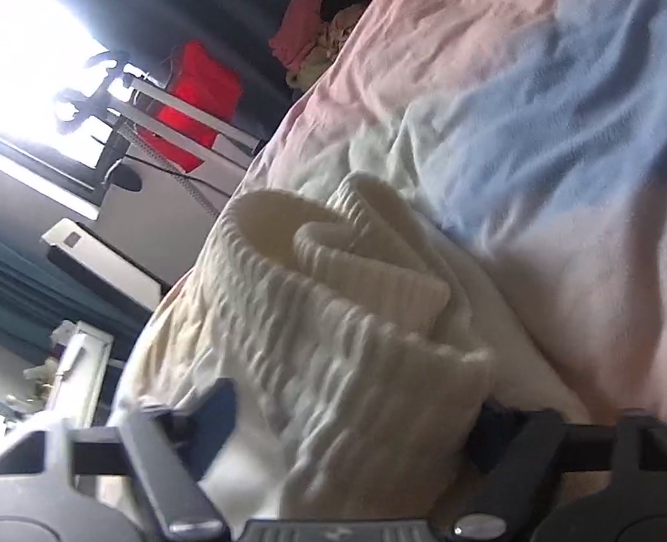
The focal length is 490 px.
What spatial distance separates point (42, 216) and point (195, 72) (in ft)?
3.352

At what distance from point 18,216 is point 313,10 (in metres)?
1.383

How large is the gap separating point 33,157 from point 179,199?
655mm

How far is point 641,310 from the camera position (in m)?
0.145

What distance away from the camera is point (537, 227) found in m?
0.208

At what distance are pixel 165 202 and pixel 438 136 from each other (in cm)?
155.5

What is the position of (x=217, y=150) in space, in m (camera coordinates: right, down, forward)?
(-0.295, -0.306, 1.183)

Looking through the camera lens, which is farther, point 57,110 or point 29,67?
point 29,67

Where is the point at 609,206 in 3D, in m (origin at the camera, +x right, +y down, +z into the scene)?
(0.111, -0.026, 0.173)

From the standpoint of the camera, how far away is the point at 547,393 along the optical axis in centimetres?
14.8

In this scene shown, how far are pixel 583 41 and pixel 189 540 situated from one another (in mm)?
305

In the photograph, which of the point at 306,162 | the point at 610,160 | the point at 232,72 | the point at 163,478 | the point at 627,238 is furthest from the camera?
the point at 232,72

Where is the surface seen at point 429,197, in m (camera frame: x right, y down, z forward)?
(0.063, -0.048, 0.312)

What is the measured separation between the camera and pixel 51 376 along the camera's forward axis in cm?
162.0

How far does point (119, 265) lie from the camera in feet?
4.093

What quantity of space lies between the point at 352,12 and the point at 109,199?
1.126 m

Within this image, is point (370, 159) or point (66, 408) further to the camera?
point (66, 408)

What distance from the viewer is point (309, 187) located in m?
0.469

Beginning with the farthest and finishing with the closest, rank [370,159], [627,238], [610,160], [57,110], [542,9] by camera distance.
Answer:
[57,110], [370,159], [542,9], [610,160], [627,238]

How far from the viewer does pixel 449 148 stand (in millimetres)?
314

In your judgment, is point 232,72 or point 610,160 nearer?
point 610,160

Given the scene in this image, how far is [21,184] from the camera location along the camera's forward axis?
161.9 cm

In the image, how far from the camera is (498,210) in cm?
23.9
